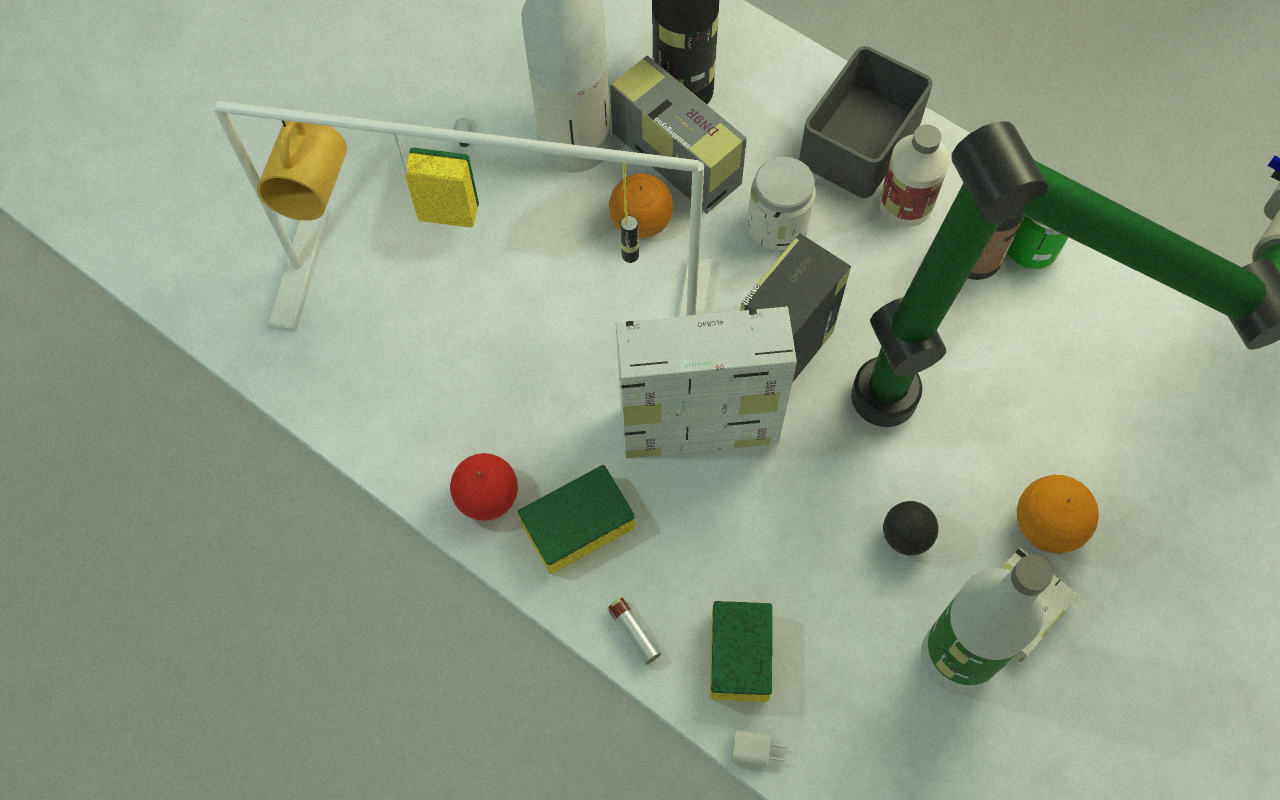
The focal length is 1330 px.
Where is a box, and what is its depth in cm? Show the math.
Location: (677, 130)
Edges: (615, 80), (738, 186)
Apparent size = sqrt((738 - 615)**2 + (186 - 80)**2) = 162 px
True size ~ 19.0 cm
Distance = focal length * true size / apparent size = 1330 * 19.0 / 162 = 156.0 cm
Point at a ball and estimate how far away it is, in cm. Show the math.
Location: (910, 528)
Edges: (883, 528), (937, 528)
Apparent size = 937 - 883 = 54 px
True size ~ 5.5 cm
Distance = focal length * true size / apparent size = 1330 * 5.5 / 54 = 135.5 cm
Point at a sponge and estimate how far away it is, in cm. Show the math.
Location: (442, 187)
Edges: (407, 183), (476, 192)
Apparent size = sqrt((476 - 407)**2 + (192 - 183)**2) = 70 px
True size ~ 7.0 cm
Distance = focal length * true size / apparent size = 1330 * 7.0 / 70 = 133.0 cm
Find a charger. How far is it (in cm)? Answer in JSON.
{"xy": [753, 748], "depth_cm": 130.7}
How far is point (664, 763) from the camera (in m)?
2.17
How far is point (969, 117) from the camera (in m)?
2.67
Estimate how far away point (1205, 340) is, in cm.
150.1
